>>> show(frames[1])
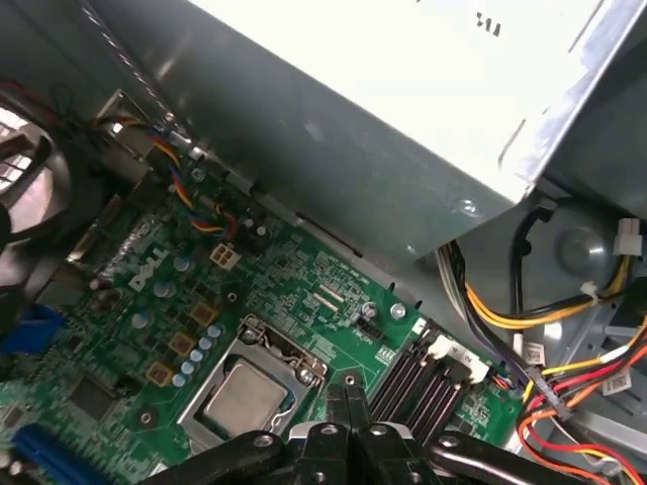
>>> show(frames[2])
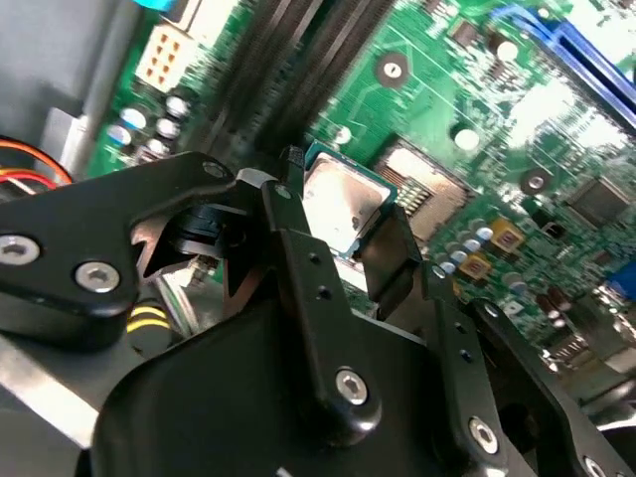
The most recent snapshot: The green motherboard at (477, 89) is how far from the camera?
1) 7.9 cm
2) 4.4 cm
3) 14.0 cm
3)

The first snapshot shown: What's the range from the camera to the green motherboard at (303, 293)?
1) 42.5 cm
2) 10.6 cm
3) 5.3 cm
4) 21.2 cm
4)

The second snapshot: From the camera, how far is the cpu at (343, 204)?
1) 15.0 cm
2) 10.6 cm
1)

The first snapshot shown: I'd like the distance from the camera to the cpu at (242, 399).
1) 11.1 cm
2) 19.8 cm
2)

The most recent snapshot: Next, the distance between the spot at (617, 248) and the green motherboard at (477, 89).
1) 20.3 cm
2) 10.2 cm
2)

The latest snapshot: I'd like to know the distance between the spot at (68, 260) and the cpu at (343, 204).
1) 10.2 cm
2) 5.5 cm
1)

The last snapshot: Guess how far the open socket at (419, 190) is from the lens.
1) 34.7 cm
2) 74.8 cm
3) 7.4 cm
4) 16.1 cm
4)

